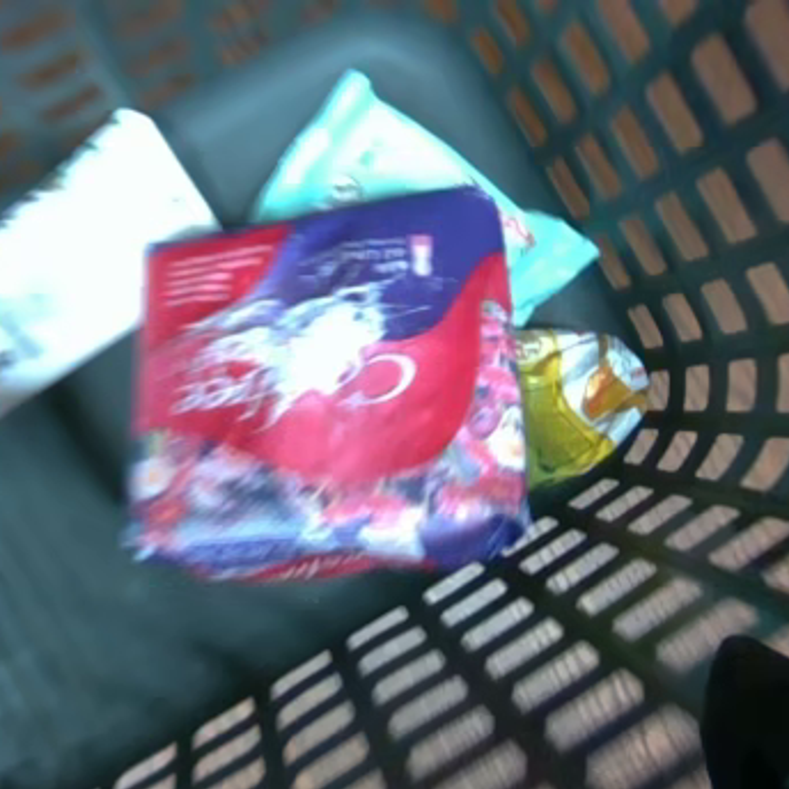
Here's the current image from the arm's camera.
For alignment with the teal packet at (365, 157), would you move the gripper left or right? Right.
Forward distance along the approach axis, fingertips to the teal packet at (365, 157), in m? Around 0.260 m.
